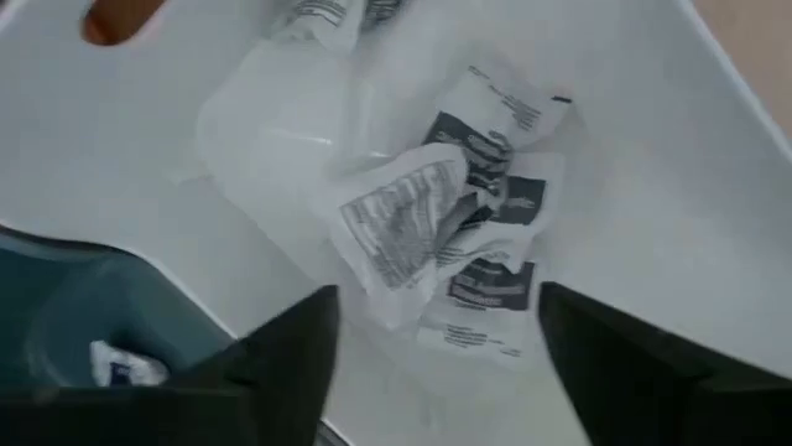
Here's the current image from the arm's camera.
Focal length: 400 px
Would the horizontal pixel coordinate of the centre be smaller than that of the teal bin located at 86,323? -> no
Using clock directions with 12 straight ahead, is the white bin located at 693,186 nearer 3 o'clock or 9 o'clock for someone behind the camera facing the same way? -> 3 o'clock
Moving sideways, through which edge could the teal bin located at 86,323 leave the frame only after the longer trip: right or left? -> right
